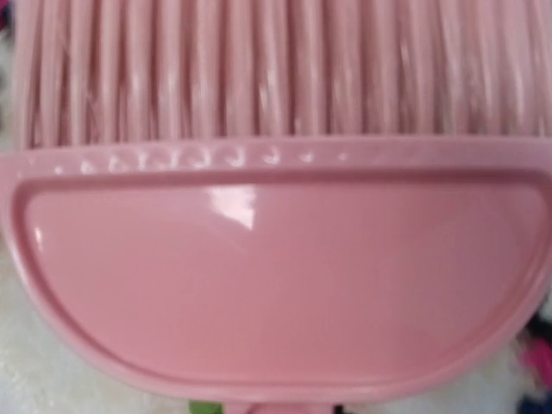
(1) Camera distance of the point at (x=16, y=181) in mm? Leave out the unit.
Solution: 83
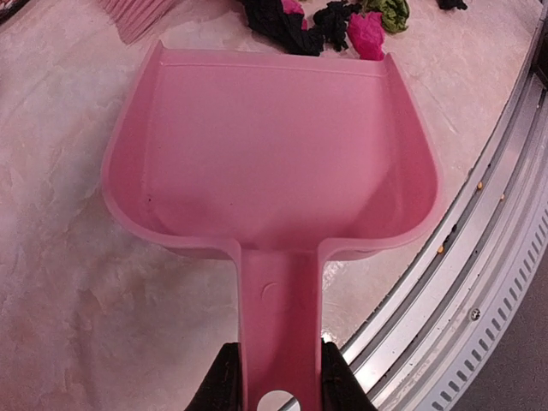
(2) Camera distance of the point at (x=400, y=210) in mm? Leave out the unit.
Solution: 128
